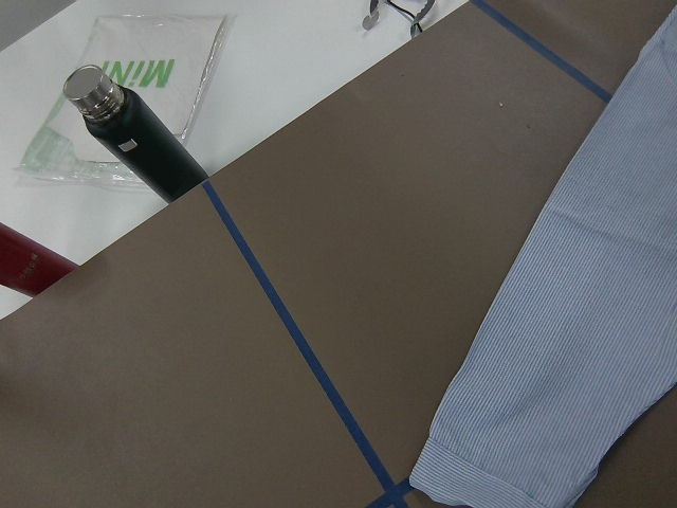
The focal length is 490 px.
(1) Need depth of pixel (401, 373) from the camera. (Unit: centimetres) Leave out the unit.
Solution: 44.8
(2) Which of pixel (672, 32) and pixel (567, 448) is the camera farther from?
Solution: pixel (672, 32)
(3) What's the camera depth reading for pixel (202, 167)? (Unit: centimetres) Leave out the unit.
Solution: 74.1
